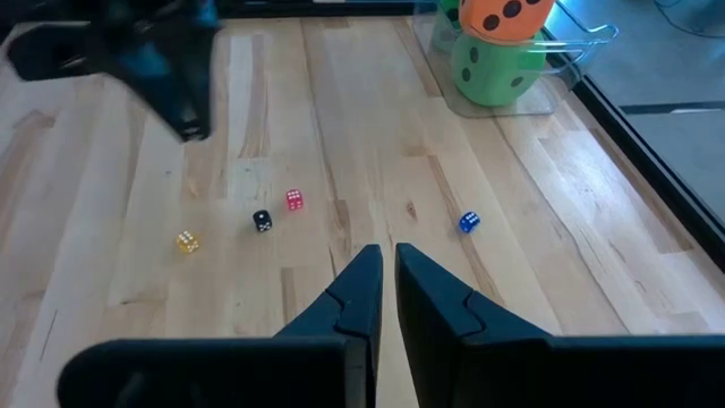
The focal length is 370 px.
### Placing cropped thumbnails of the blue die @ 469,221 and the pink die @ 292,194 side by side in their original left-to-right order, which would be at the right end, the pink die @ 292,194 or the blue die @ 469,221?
the blue die

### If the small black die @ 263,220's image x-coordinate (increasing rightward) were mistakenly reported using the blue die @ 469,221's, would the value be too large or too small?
too large

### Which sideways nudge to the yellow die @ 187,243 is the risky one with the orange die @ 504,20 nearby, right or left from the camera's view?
right

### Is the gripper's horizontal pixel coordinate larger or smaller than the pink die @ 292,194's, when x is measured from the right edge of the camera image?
smaller

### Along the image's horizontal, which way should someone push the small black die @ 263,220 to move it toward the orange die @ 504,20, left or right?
right

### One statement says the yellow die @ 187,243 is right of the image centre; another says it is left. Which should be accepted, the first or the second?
the second

